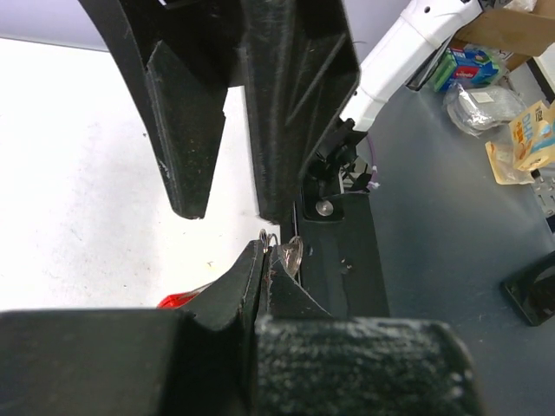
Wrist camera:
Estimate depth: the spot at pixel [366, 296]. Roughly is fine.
52 cm or so.
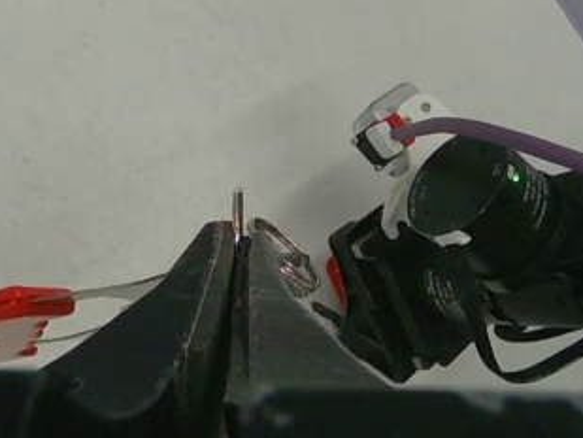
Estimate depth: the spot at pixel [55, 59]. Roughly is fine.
50 cm or so.
